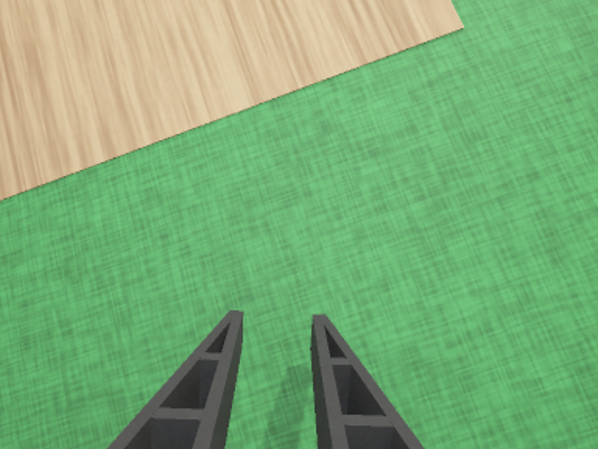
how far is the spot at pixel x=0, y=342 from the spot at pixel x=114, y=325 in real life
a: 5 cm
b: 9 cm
a: 5 cm
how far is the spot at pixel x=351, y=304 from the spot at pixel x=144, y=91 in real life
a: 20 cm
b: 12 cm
b: 12 cm
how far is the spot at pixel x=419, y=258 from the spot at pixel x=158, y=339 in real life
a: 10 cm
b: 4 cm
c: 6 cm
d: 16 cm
a: 10 cm
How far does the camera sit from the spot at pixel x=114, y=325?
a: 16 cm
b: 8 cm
a: 16 cm
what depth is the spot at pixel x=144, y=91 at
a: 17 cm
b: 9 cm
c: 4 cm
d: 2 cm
a: 17 cm
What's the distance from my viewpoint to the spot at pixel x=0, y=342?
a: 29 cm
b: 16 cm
b: 16 cm
